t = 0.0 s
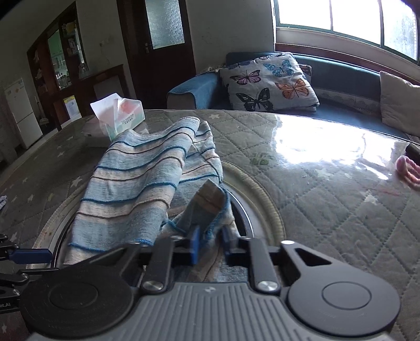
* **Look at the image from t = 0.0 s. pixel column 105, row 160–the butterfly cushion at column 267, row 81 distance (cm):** 123.0
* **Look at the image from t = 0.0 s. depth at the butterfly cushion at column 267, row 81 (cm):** 115.9
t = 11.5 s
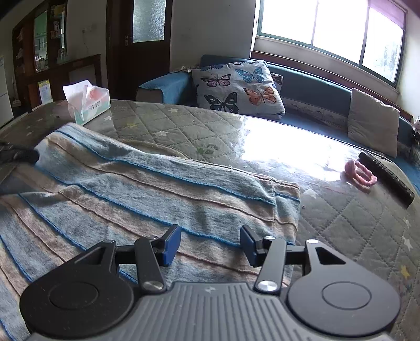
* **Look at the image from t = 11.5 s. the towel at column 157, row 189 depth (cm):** 22.2
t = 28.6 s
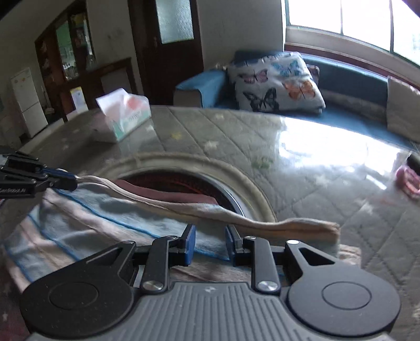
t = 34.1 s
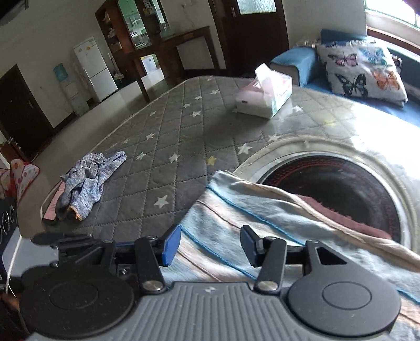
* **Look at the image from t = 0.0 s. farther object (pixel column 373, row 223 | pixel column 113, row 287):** pixel column 373, row 223
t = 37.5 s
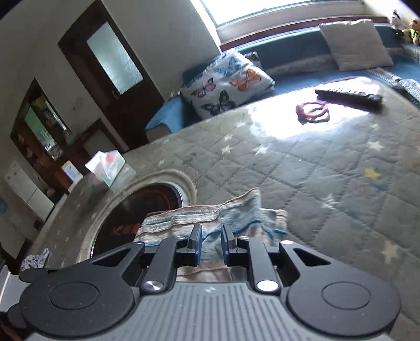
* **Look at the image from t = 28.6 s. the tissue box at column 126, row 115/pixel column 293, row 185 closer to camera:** pixel column 293, row 185
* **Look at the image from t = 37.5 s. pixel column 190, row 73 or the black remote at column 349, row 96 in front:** black remote at column 349, row 96
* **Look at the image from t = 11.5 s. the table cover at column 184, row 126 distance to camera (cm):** 35.5
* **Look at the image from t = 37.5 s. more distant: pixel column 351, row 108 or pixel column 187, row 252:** pixel column 351, row 108
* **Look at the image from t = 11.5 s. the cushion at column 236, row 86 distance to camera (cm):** 124.2
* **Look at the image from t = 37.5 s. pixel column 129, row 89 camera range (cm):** 210.3
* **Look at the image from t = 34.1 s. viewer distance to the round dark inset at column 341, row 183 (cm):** 24.1
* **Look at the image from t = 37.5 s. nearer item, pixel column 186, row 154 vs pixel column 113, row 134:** pixel column 186, row 154
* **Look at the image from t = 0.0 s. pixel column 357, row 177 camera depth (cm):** 21.4
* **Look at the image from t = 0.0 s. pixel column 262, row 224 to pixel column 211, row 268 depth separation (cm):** 3.5
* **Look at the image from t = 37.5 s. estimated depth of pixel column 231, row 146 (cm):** 37.7
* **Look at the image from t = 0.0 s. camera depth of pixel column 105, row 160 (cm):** 27.1
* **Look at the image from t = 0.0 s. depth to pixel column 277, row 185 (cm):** 22.5
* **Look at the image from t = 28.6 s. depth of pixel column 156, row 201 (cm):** 22.2
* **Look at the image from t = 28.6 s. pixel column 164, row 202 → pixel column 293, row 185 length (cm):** 16.0
